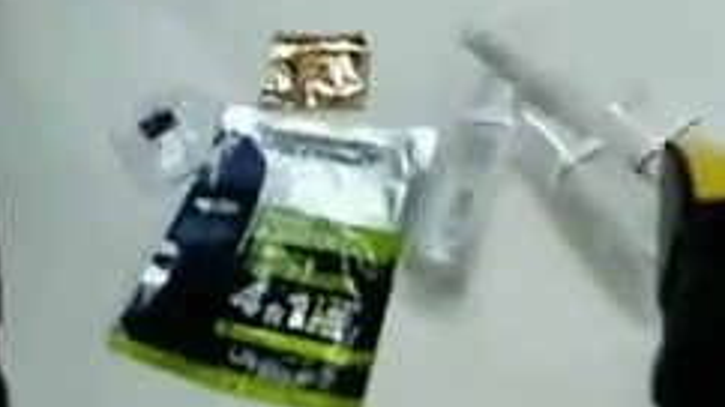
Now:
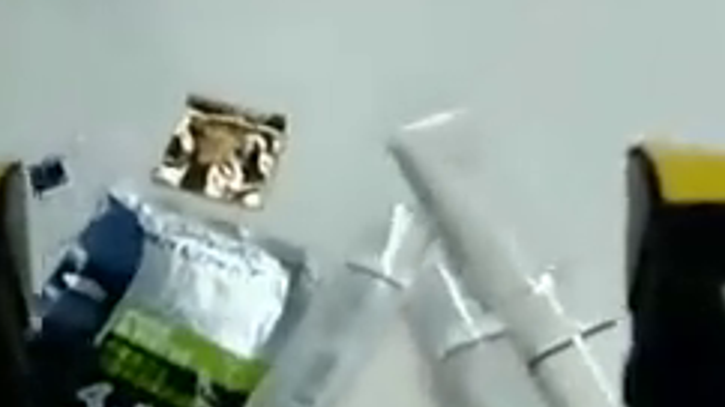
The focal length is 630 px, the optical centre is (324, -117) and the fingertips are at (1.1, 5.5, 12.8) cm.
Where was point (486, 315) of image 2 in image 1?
[584, 139]
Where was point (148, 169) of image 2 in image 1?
[253, 98]
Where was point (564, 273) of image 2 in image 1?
[640, 97]
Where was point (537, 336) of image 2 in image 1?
[634, 146]
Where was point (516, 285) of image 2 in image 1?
[603, 112]
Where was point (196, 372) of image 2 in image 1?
[340, 254]
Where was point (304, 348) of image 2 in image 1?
[439, 194]
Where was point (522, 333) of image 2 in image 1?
[621, 144]
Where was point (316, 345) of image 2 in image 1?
[452, 187]
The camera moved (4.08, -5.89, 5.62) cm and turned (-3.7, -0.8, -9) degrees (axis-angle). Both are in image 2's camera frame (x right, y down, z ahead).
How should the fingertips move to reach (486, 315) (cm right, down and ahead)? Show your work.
In image 1: (584, 139)
Lens distortion: too large to triangulate
Depth ≈ 20.8 cm
Right of the camera ≈ 6.7 cm
Down from the camera ≈ 17.9 cm
Offset = (right, down, depth) - fingertips = (6.7, 17.9, 20.8) - (1.1, 5.5, 12.8) = (5.6, 12.4, 8.0) cm
Would the fingertips close on that exact spot? no
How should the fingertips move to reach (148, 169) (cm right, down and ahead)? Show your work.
In image 1: (253, 98)
Lens distortion: too large to triangulate
Depth ≈ 30.8 cm
Right of the camera ≈ -9.6 cm
Down from the camera ≈ 15.6 cm
Offset = (right, down, depth) - fingertips = (-9.6, 15.6, 30.8) - (1.1, 5.5, 12.8) = (-10.7, 10.1, 18.0) cm
Would the fingertips close on that exact spot? no
